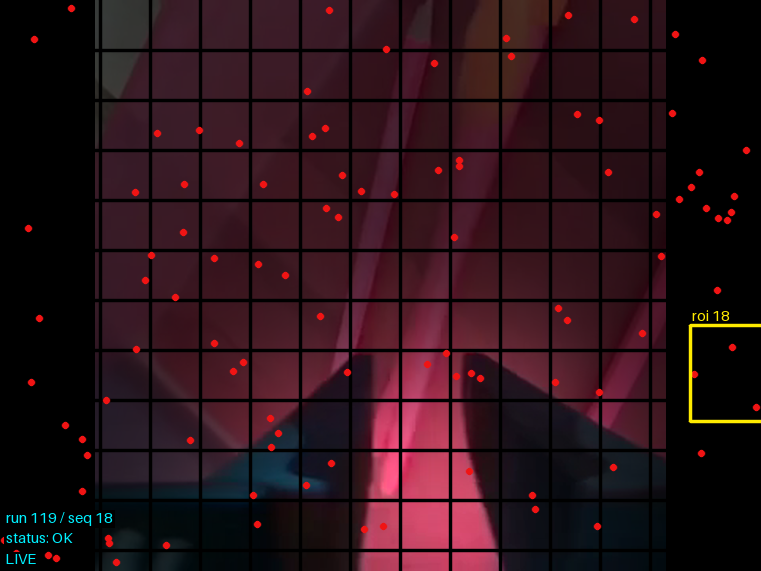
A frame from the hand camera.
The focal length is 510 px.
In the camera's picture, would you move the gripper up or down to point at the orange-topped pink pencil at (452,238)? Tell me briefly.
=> Up, in its own frame.
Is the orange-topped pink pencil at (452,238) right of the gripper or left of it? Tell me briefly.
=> From what I can see, right.
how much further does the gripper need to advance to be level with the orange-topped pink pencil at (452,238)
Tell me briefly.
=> Looks like 56 mm.
